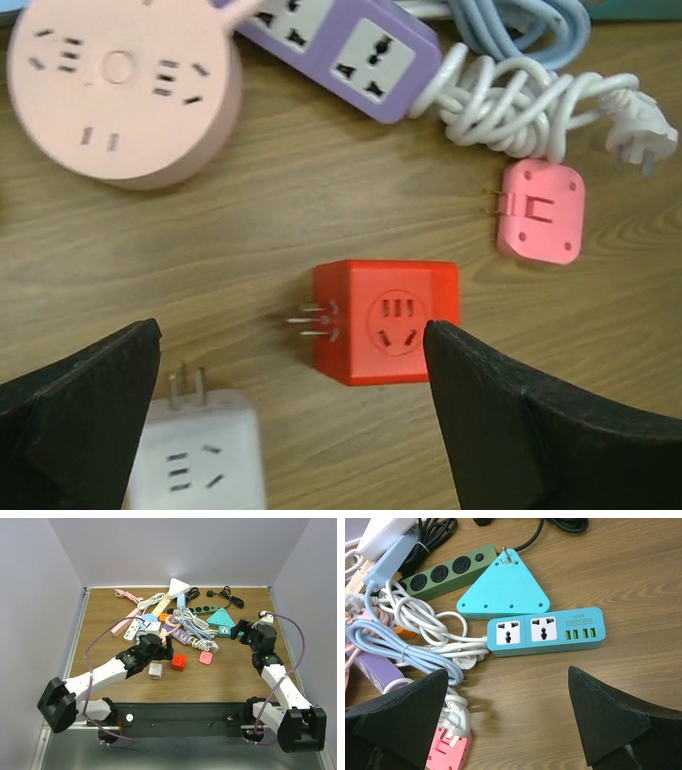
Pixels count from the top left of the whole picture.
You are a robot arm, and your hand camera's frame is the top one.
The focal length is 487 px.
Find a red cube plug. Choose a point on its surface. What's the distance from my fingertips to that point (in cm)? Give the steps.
Where the fingertips would meet: at (292, 330), depth ~ 14.9 cm
Red cube plug: at (388, 321), depth ~ 22.6 cm
Ahead = object depth - fingertip depth = 22.6 - 14.9 = 7.7 cm
Right of the fingertips ~ 4.2 cm
Down from the fingertips ~ 0.4 cm
Total distance = sqrt(ahead**2 + right**2 + down**2) = sqrt(7.7**2 + 4.2**2 + 0.4**2) = 8.8 cm
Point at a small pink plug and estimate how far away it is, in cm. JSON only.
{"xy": [542, 209], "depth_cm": 30.9}
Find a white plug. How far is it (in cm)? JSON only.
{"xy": [198, 474], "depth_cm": 20.2}
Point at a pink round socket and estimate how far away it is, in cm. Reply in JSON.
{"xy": [123, 73], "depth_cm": 21.4}
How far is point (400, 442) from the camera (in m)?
0.291
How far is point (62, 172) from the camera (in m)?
0.244
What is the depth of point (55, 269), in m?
0.242
